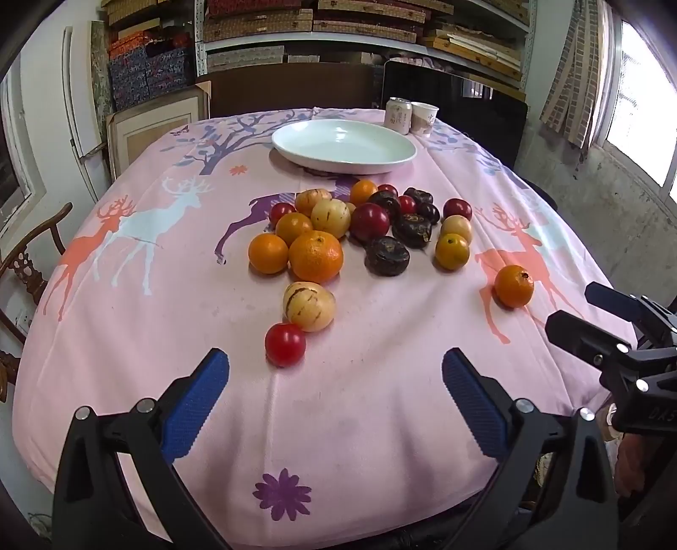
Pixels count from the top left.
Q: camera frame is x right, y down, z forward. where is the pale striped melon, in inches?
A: -0.7, 0.7, 7.0
